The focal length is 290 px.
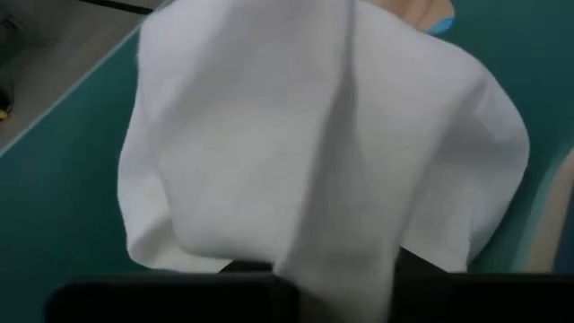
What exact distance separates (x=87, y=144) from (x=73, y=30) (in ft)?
9.484

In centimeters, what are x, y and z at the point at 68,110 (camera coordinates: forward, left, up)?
(12.5, 9.6, 2.3)

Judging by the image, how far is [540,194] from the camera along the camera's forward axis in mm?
109

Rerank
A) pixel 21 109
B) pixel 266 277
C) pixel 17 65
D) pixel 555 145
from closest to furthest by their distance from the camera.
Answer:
pixel 266 277
pixel 555 145
pixel 21 109
pixel 17 65

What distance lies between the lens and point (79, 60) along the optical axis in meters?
2.046

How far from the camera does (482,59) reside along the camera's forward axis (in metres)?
0.136

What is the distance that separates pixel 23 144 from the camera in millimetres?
117

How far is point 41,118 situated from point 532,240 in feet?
0.639

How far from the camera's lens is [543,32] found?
0.113m

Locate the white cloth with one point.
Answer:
[336,260]

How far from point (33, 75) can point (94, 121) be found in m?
2.691

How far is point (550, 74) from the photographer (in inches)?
4.53

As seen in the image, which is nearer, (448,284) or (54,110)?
(448,284)

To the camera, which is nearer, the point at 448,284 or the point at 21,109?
the point at 448,284

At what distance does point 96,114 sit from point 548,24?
0.192 meters

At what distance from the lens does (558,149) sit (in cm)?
11.1

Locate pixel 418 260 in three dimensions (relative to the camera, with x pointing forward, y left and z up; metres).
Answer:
(0.063, -0.028, -0.021)

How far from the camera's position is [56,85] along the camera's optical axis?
1.946 m
